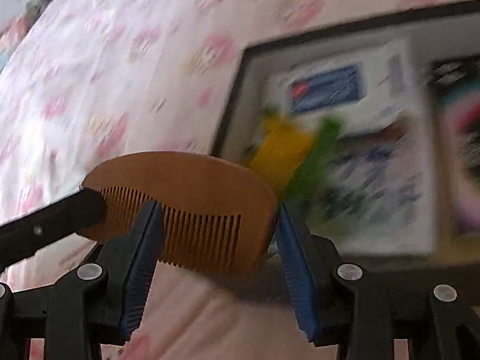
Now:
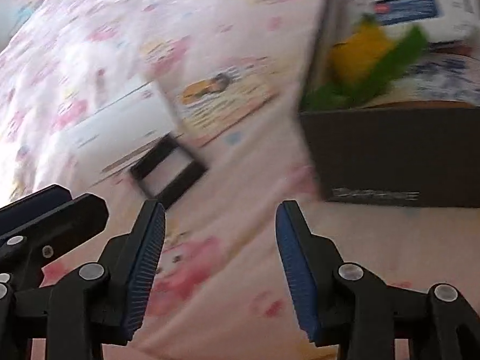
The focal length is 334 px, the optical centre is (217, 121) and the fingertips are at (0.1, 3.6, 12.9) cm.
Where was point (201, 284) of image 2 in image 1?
out of view
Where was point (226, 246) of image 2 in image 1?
[155, 347]
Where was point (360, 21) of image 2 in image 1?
[269, 116]
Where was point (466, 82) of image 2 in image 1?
[390, 178]
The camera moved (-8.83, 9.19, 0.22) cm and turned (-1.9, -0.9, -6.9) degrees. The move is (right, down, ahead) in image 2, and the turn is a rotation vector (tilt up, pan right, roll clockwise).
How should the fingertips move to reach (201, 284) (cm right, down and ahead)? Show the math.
Same point in image 1: out of view, so can't triangulate
Estimated depth ≈ 26.5 cm
Right of the camera ≈ -1.5 cm
Down from the camera ≈ 14.1 cm
From the fingertips = (right, down, depth) − fingertips = (-1.5, 14.1, 26.5) − (0.1, 3.6, 12.9) = (-1.6, 10.5, 13.6) cm
Between the fingers? no
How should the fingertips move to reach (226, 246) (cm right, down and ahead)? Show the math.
Same point in image 1: (155, 347)
Lens distortion: too large to triangulate
Estimated depth ≈ 27.8 cm
Right of the camera ≈ 0.7 cm
Down from the camera ≈ 11.0 cm
From the fingertips = (right, down, depth) − fingertips = (0.7, 11.0, 27.8) − (0.1, 3.6, 12.9) = (0.6, 7.4, 14.9) cm
Between the fingers? no
